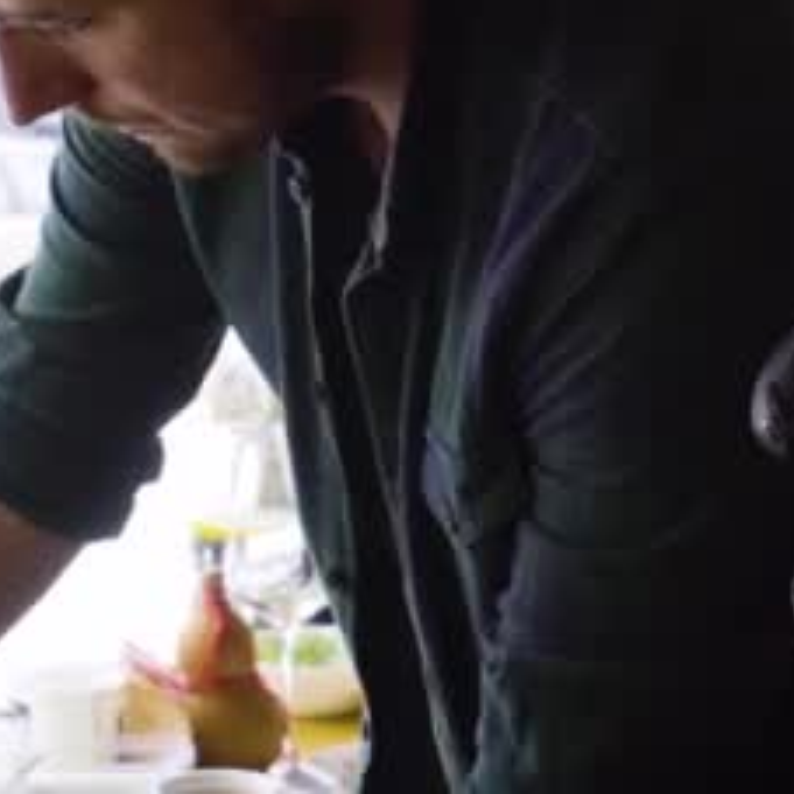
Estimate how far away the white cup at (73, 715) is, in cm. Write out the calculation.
Edges: (73, 662), (73, 770)
Actual span ≈ 8.4 cm
Apparent span = 770 − 662 = 108 px
Focal length ≈ 2750 px
Depth = focal length × actual span ÷ apparent span = 2750 × 8.4 ÷ 108 = 213.9 cm
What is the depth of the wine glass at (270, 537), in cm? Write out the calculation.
Edges: (230, 428), (292, 666)
Actual span ≈ 21.5 cm
Apparent span = √((292 − 230)² + (666 − 428)²) = 246 px
Depth = focal length × actual span ÷ apparent span = 2750 × 21.5 ÷ 246 = 240.3 cm
